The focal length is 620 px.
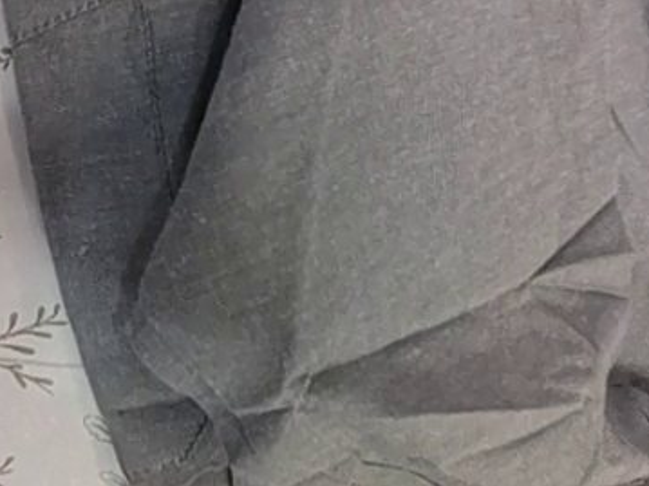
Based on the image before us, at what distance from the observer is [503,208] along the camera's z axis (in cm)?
17.3

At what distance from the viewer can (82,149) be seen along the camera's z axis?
0.438ft

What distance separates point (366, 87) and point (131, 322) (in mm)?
78

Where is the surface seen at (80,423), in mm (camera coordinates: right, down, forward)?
(-63, 48, 149)

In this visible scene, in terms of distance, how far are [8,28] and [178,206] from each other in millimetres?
58

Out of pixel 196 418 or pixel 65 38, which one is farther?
pixel 196 418

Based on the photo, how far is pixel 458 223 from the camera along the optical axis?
16.4 centimetres

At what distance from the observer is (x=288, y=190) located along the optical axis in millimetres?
132

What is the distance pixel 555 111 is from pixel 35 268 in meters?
0.15

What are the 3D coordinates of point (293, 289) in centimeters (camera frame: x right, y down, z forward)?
(-0.7, 1.1, 13.8)

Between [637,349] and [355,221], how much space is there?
16.2 centimetres

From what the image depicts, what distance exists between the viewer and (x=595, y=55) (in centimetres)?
18.4

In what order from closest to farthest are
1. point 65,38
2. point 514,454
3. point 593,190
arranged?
point 65,38 < point 514,454 < point 593,190

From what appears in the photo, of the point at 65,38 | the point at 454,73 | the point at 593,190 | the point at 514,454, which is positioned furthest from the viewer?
the point at 593,190

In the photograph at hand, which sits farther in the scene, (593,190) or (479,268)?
(593,190)

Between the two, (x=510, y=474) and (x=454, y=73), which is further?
(x=510, y=474)

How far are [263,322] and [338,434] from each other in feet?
0.13

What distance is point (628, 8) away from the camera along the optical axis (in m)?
0.19

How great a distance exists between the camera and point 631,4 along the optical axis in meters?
0.19

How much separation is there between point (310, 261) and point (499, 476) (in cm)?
9.4

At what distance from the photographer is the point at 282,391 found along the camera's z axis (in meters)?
0.14

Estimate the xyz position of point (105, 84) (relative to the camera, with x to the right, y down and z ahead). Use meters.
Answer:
(-0.050, -0.037, 0.133)

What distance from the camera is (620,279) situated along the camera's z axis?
21.4 cm
